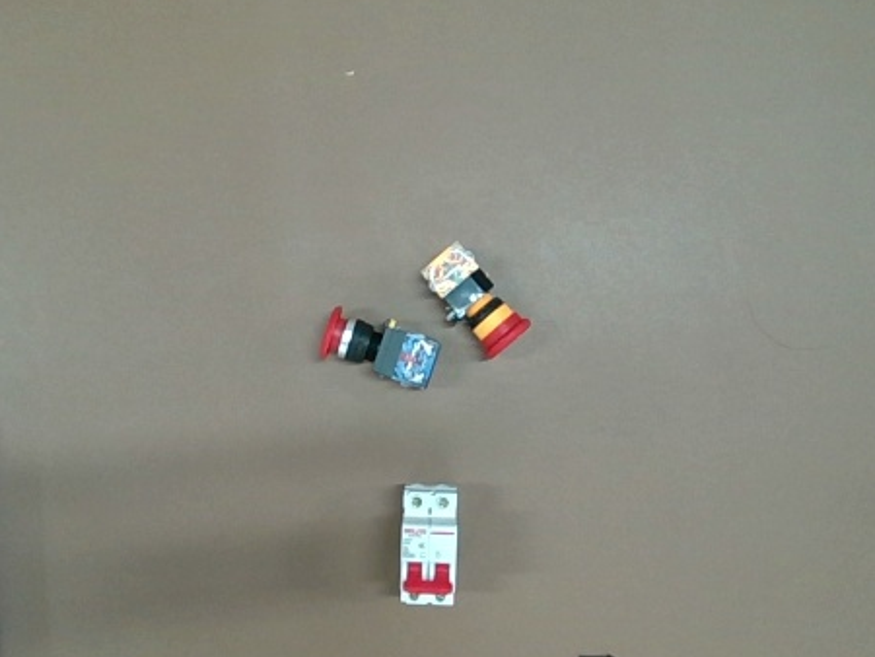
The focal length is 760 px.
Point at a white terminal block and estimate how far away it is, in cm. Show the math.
Pixel: (428, 519)
Edges: (401, 545), (455, 545)
Span in pixels = 455 - 401 = 54 px
Real span: about 3.5 cm
Distance from the camera = focal length * real span / span in pixels = 760 * 3.5 / 54 = 49.3 cm
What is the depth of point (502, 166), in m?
0.520
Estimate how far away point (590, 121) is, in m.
0.515
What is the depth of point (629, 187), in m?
0.518
